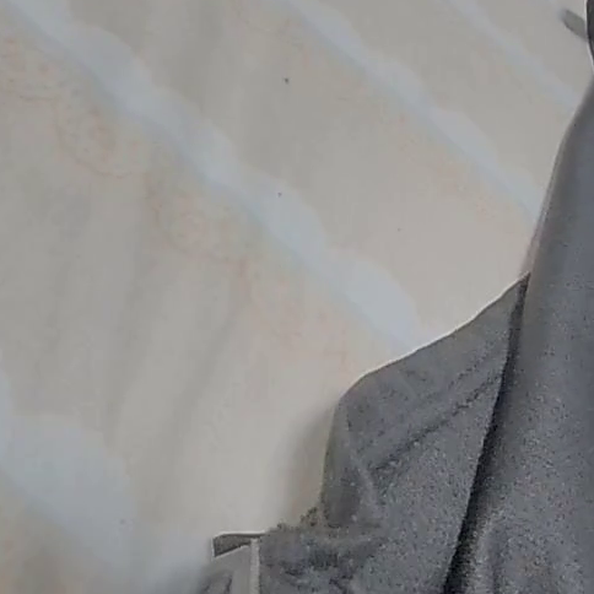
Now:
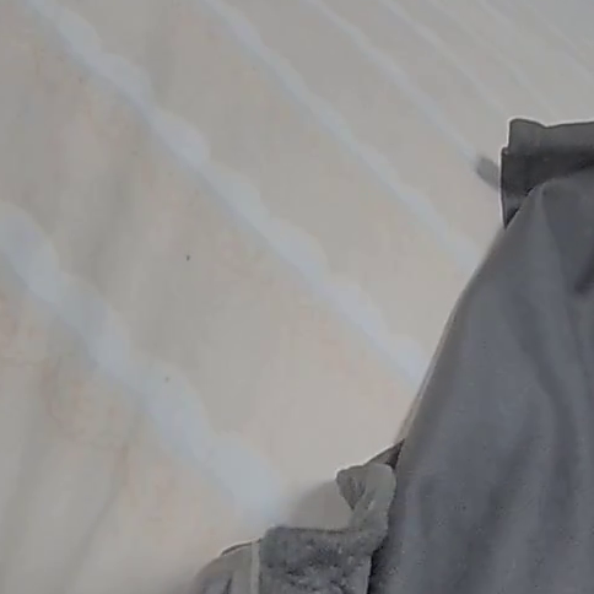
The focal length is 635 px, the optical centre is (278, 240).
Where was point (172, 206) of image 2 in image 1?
[265, 31]
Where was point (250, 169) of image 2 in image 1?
[340, 2]
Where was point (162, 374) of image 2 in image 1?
[274, 189]
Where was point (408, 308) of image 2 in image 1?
[515, 139]
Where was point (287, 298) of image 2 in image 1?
[394, 122]
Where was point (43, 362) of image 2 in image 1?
[146, 175]
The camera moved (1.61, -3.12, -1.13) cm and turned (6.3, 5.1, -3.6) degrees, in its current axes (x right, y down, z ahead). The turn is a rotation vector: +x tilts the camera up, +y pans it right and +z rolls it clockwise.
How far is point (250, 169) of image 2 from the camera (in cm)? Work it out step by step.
Same point in image 1: (340, 2)
Lens distortion: too large to triangulate
Depth ≈ 22.6 cm
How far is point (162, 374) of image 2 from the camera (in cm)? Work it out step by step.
Same point in image 1: (274, 189)
Lens distortion: small
With the camera's turn undone = (274, 189) rotated by (-6.3, -5.1, 3.6) degrees = (218, 257)
Shift in y = 257 − 374 = -117 px
Pixels from centre = 257 − 240 = 17 px
Depth = (focal length × move down − pixels from centre × move ahead) / shift = (635 × (-3.12) − 17 × (-1.13)) / (-117) = (-1981.2 − (-19.21)) / (-117) = -1961.99 / (-117) = 16.8 cm
